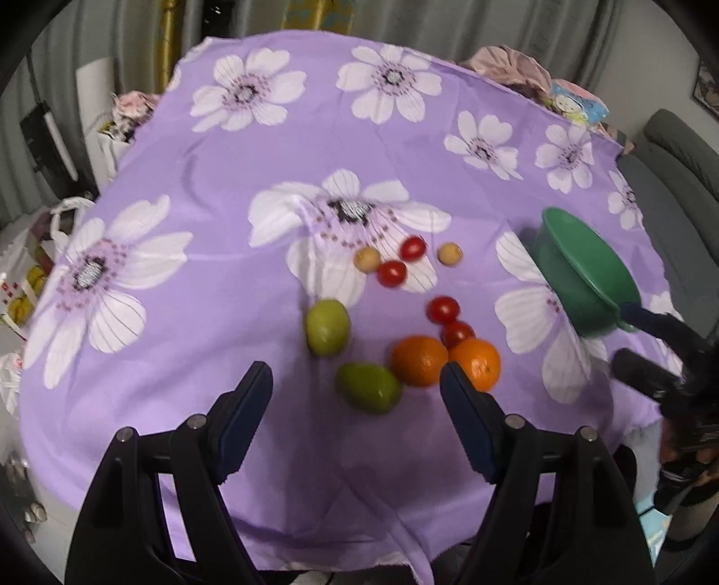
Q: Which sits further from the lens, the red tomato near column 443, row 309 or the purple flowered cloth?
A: purple flowered cloth
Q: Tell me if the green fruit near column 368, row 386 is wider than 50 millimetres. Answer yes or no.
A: No.
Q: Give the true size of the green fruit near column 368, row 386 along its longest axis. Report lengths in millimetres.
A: 46
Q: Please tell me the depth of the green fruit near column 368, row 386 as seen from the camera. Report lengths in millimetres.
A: 170
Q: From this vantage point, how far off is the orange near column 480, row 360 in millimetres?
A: 183
